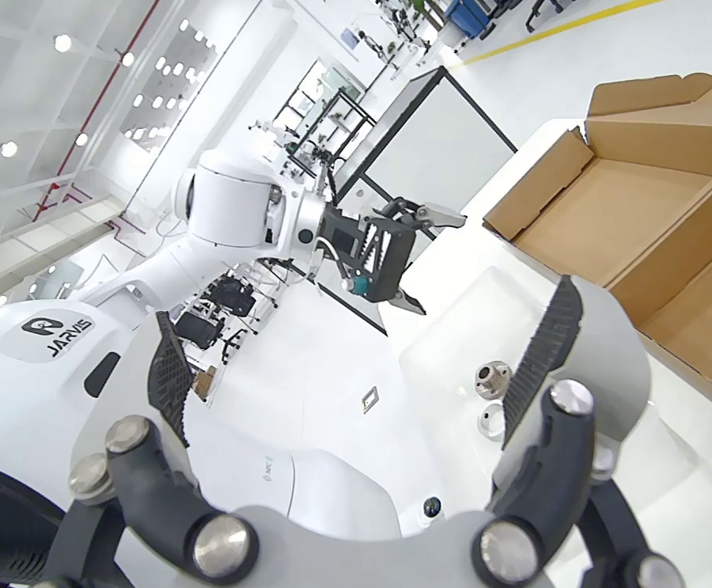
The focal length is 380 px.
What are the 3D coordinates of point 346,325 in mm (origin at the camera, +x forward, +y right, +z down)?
(2965, -102, 253)

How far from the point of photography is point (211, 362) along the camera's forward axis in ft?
14.864

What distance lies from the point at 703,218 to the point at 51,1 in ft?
19.467

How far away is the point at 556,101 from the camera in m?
2.348

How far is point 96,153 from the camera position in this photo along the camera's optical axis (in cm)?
574.0

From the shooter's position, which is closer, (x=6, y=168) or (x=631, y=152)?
(x=631, y=152)

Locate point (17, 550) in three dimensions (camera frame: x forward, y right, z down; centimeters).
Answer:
(30.8, -28.5, 21.5)

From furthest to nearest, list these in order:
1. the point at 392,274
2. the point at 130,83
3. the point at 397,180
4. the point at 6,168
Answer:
the point at 130,83 → the point at 6,168 → the point at 397,180 → the point at 392,274

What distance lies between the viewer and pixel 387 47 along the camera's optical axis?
5.130 meters

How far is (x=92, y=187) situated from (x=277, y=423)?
5290 mm

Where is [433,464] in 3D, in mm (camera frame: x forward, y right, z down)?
(531, 105, 243)

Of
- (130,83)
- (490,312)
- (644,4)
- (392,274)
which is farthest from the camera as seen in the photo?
(130,83)

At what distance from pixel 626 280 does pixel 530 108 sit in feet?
8.979

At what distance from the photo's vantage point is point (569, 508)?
6.1cm

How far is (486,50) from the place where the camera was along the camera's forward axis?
13.526 ft

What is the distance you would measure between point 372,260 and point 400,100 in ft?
3.528

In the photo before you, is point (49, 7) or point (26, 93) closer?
point (49, 7)

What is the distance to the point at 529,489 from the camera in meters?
0.063

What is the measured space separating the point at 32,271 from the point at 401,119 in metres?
6.492

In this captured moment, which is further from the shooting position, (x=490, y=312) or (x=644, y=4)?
(x=644, y=4)

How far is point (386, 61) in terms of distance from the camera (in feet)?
16.876

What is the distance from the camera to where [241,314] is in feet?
12.793

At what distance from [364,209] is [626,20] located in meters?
2.526
